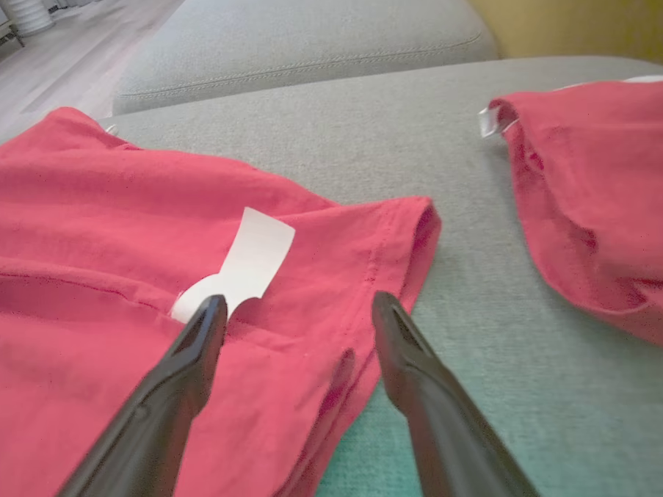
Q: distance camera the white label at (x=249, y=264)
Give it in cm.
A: Roughly 15.9 cm
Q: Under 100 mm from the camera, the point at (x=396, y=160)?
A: No
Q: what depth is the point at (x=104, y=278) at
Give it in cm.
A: Roughly 15.1 cm
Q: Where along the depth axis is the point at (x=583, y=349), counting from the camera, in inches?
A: Roughly 5.4 in
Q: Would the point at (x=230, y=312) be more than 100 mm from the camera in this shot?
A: Yes
